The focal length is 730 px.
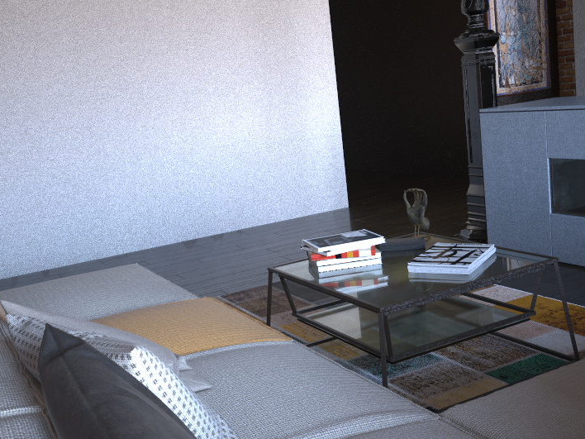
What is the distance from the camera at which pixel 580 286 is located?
3583 mm

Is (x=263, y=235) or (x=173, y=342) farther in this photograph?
(x=263, y=235)

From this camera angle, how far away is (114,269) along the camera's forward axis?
3.34 meters

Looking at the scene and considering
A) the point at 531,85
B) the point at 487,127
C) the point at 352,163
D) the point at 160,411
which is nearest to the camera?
the point at 160,411

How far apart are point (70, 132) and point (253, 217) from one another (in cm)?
163

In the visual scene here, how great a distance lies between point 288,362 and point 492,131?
108 inches

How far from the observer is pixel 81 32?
5.23m

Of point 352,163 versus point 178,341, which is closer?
point 178,341

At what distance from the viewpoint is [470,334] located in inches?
98.6

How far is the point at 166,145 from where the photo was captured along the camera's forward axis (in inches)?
221

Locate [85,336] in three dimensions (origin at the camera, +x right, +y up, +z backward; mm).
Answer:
(-377, -212, -1318)

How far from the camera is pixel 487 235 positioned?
4435 mm

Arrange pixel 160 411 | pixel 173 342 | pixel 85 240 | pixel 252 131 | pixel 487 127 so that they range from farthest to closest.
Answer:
pixel 252 131 > pixel 85 240 > pixel 487 127 > pixel 173 342 > pixel 160 411

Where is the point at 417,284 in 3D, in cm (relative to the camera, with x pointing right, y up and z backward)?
(42, -22, -246)

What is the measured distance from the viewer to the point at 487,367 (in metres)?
2.72

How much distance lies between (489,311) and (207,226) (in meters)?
3.41

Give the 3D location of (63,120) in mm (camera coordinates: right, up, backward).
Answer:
(-1657, 717, -5228)

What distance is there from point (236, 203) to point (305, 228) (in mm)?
630

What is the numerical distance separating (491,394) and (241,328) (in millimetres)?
843

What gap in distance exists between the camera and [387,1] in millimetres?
7906

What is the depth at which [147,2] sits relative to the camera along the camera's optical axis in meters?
5.43

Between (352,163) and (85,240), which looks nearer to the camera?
(85,240)

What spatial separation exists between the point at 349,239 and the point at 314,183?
3495 mm
